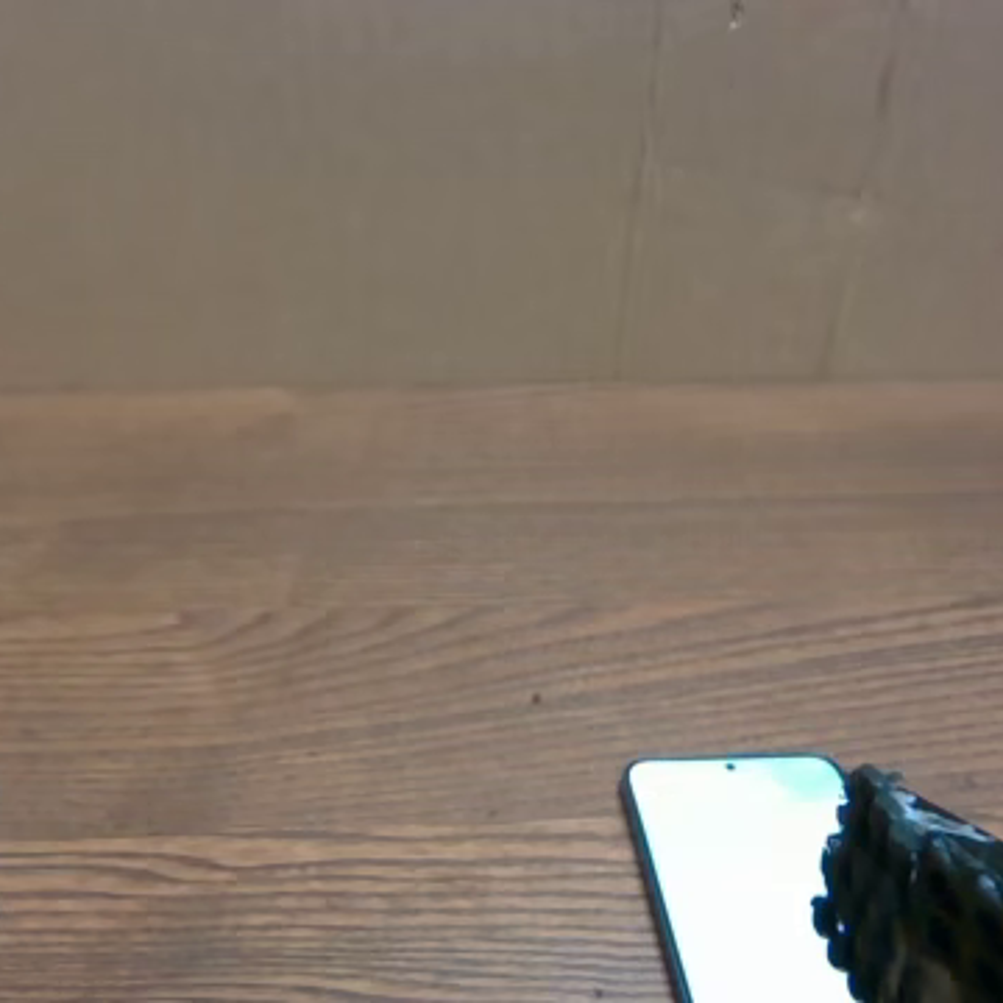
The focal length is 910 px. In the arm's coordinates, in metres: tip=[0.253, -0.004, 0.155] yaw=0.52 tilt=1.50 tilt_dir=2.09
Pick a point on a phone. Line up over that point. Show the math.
Phone: at (734, 817)
Where the gripper would land: below the picture
Gap right in the picture: about 0.107 m
Gap up in the picture: about 0.137 m
Picture right, in the arm's axes = (cos(yaw), sin(yaw)) = (cos(0.52), sin(0.52)) = (0.868, 0.497)
Picture up, in the arm's axes = (-sin(yaw), cos(yaw)) = (-0.497, 0.868)
Move = gap right * picture right + gap up * picture up = 0.107 * (0.868, 0.497) + 0.137 * (-0.497, 0.868) = (0.025, 0.172) m
Target = tip + move = (0.253, -0.004) + (0.025, 0.172) = (0.278, 0.168) m
Length of the move = sqrt(0.025^2 + 0.172^2) = 0.174 m
Lined up before moving (within 0.02 m)? 0.174 >= 0.02, so no
